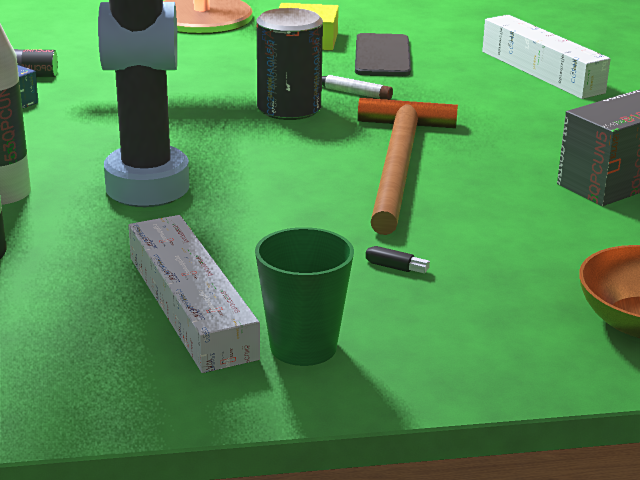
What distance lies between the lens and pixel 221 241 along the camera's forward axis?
1088 millimetres

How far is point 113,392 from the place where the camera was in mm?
879

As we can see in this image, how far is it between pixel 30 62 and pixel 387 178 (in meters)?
0.520

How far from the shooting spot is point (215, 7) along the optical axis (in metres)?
1.664

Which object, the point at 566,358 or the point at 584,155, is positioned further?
the point at 584,155

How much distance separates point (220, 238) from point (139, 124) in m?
0.136

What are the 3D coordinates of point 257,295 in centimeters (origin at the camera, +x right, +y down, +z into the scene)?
(-5.3, 4.7, 100.5)

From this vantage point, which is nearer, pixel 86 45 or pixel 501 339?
pixel 501 339

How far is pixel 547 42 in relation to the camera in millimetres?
1458

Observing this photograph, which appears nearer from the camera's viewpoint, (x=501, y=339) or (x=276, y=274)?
(x=276, y=274)

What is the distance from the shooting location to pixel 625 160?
3.789 ft

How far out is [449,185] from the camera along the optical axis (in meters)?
1.201

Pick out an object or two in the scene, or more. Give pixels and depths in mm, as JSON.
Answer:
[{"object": "hammer", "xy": [399, 149], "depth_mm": 1215}, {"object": "can", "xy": [289, 63], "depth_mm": 1309}]

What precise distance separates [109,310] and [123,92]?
0.236 m

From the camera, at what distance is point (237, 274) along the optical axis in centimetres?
103.6

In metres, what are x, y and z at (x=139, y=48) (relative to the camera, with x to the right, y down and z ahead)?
(-0.163, -0.173, 1.077)

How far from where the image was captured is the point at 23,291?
1004 millimetres

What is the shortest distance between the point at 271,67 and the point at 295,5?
0.999 feet
